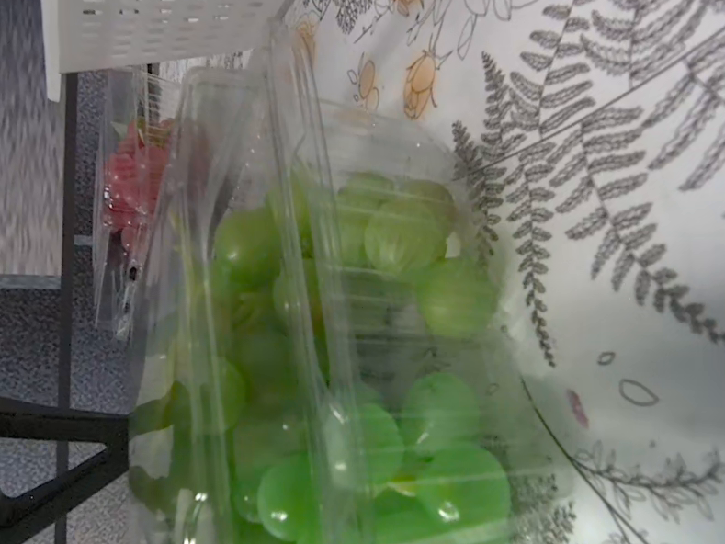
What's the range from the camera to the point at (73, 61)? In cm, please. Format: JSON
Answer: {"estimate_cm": 27.4}
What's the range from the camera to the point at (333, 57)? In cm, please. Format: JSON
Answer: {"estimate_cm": 25.8}
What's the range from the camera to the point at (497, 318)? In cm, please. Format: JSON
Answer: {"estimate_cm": 15.5}
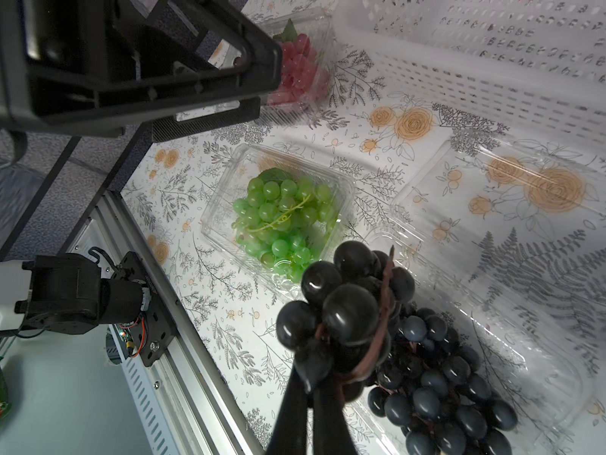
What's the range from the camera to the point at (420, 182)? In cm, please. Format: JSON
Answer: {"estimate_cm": 27.3}
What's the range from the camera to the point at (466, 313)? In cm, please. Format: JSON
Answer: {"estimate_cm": 22.7}
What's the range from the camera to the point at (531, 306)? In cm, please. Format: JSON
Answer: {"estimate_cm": 20.9}
